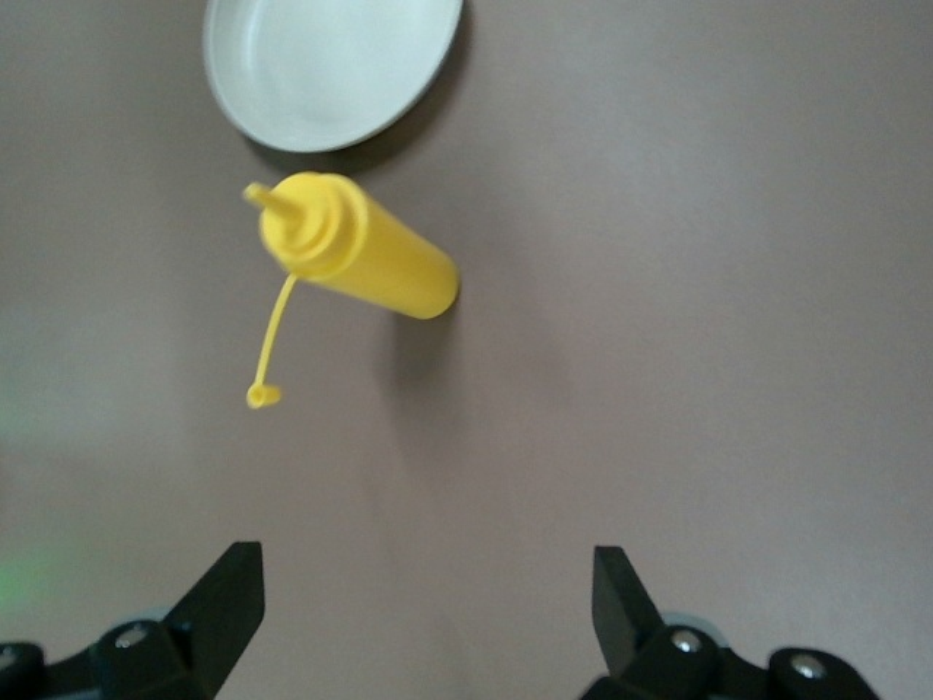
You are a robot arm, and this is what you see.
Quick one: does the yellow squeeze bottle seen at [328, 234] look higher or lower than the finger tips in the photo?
The yellow squeeze bottle seen at [328, 234] is higher in the photo.
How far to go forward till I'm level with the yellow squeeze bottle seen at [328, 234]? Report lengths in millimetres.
The along-axis distance from the fingertips to the yellow squeeze bottle seen at [328, 234] works out to 80 mm.
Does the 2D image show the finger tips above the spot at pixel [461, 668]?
Yes.
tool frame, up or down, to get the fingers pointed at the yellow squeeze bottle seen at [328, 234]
To aim directly at the yellow squeeze bottle seen at [328, 234], the end effector must shift, in its own frame, up.
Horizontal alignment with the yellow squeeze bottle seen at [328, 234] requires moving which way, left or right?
Horizontally, the yellow squeeze bottle seen at [328, 234] is offset from the gripper to the left.
